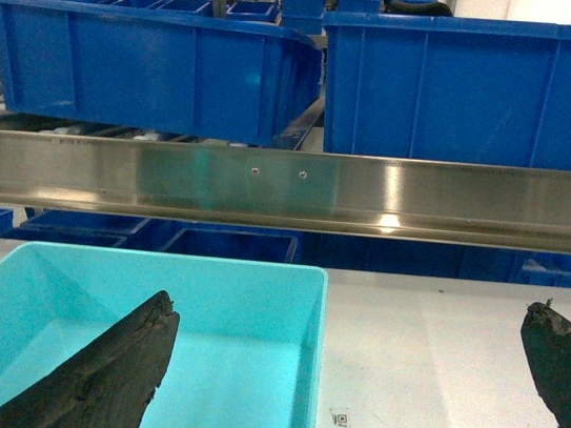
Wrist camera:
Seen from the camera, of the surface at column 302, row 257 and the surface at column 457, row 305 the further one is the surface at column 302, row 257.
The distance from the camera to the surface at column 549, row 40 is 42.2 centimetres.
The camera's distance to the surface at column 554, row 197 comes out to 47.3 centimetres.
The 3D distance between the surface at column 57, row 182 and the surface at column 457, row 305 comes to 53.9 centimetres.
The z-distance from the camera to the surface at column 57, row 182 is 56.7 centimetres.
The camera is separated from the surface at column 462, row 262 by 83.9 centimetres.
